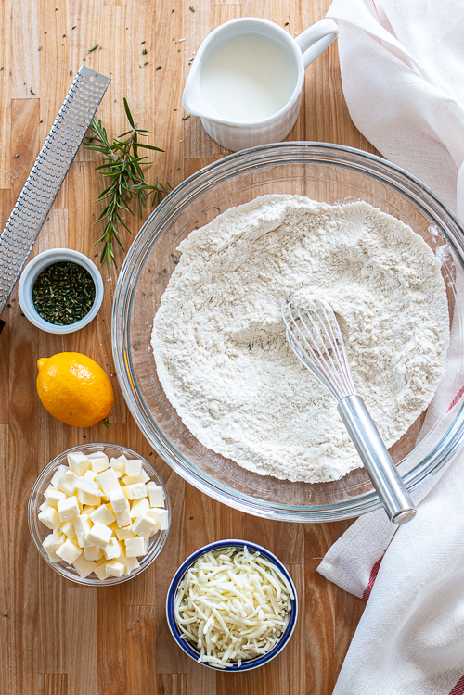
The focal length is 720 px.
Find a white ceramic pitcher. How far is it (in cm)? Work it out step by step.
Location: (278, 119)
Edge pixels: (206, 132), (321, 20)
Apparent size = √((321 - 206)² + (132 - 20)²) = 161 px
Physical size ≈ 13.4 cm
Distance from the camera = focal length × physical size / apparent size = 720 × 13.4 / 161 = 59.9 cm
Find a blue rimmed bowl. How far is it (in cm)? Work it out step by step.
Location: (189, 646)
Edge pixels: (190, 555), (272, 658)
Apparent size = √((272 - 190)² + (658 - 555)²) = 132 px
Physical size ≈ 11.4 cm
Distance from the camera = focal length × physical size / apparent size = 720 × 11.4 / 132 = 62.2 cm
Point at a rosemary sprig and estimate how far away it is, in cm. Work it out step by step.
Location: (122, 180)
Edge pixels: (116, 265), (125, 100)
Apparent size = √((125 - 116)² + (265 - 100)²) = 165 px
Physical size ≈ 15.0 cm
Distance from the camera = focal length × physical size / apparent size = 720 × 15.0 / 165 = 65.5 cm
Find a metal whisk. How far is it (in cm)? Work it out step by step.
Location: (351, 407)
Edge pixels: (291, 301), (406, 520)
Apparent size = √((406 - 291)² + (520 - 301)²) = 247 px
Physical size ≈ 20.9 cm
Distance from the camera = focal length × physical size / apparent size = 720 × 20.9 / 247 = 60.9 cm
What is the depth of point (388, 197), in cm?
64.2
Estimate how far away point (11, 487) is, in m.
0.673
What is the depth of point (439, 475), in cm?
64.3
